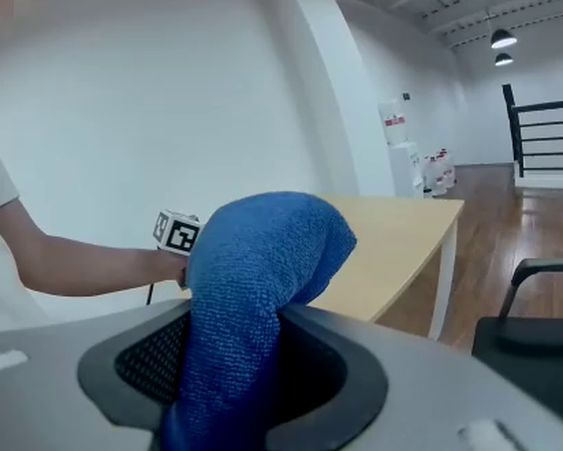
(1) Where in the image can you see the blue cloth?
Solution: (250, 264)
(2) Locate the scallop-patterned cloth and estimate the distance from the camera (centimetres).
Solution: not in view
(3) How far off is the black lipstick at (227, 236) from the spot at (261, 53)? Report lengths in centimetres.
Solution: not in the image
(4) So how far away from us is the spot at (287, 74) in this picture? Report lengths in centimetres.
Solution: 131 cm
